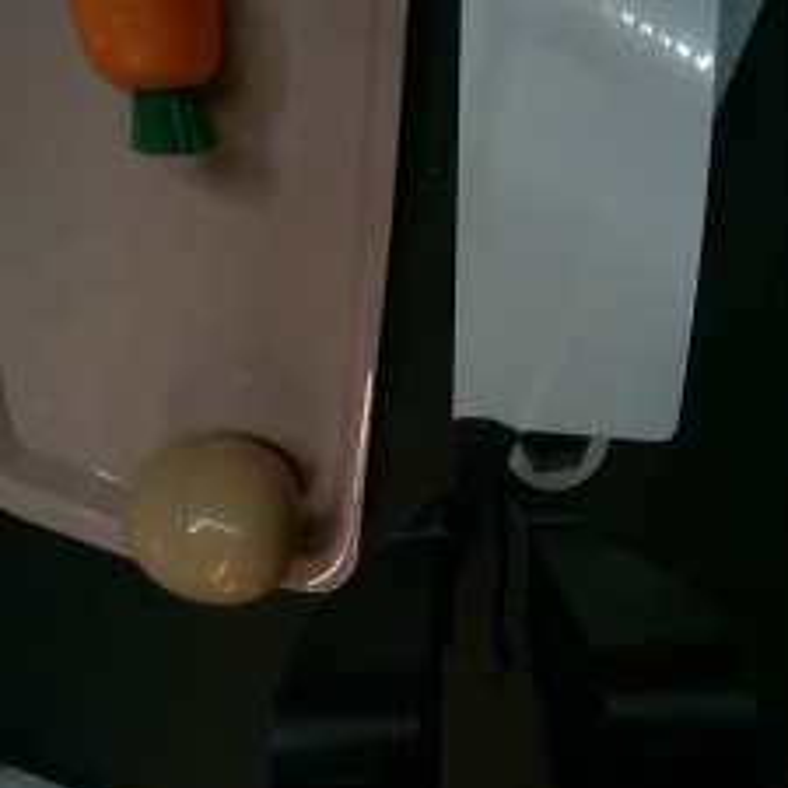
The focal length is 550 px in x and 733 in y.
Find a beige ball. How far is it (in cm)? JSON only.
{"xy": [211, 520], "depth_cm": 16.3}
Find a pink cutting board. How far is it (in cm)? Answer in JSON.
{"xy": [246, 281], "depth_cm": 16.9}
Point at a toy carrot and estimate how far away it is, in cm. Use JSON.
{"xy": [148, 43], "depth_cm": 12.5}
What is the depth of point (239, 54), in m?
0.148
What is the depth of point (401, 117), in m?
0.148
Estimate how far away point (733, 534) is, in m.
0.182
